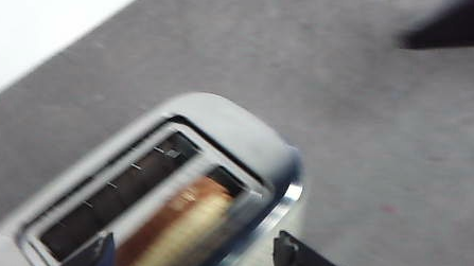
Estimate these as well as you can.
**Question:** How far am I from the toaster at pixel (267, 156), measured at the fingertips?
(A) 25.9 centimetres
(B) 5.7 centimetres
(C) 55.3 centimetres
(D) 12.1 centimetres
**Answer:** A

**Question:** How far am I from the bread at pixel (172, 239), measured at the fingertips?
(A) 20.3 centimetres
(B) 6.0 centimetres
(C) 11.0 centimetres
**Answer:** A

